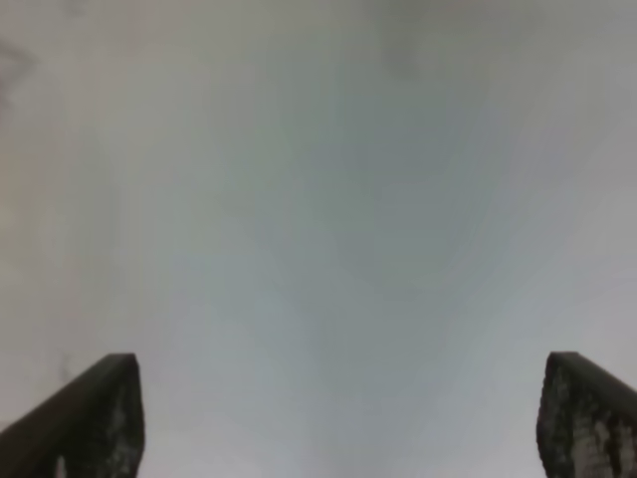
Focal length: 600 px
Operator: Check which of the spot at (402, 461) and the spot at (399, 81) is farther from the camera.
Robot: spot at (402, 461)
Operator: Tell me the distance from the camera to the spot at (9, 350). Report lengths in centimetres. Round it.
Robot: 26
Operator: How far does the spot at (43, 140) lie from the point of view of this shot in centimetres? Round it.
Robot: 23
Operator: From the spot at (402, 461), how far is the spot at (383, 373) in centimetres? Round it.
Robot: 4
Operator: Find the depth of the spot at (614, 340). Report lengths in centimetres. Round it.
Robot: 23
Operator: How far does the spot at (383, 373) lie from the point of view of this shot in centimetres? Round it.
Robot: 24
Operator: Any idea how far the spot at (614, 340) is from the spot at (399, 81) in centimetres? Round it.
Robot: 12
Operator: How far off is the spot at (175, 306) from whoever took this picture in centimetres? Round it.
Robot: 24
